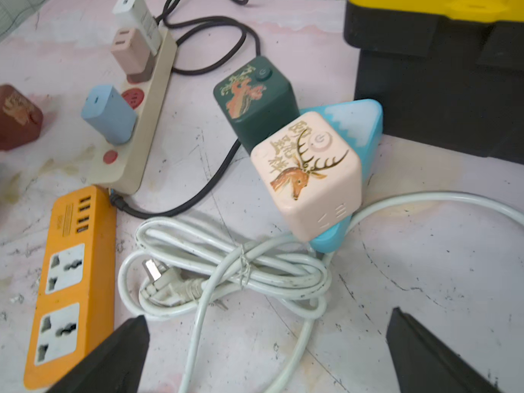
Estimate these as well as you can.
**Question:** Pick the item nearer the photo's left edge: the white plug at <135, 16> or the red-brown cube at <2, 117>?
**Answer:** the red-brown cube

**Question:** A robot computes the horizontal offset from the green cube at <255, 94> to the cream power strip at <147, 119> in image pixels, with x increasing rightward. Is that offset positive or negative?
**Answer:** negative

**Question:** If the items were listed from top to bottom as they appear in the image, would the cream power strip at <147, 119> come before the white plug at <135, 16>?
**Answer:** no

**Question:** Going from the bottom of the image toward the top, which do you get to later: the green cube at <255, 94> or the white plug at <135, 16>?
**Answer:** the white plug

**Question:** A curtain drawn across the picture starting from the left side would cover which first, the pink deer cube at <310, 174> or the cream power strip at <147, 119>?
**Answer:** the cream power strip

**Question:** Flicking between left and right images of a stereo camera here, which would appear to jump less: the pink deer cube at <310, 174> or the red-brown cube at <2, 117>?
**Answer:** the red-brown cube

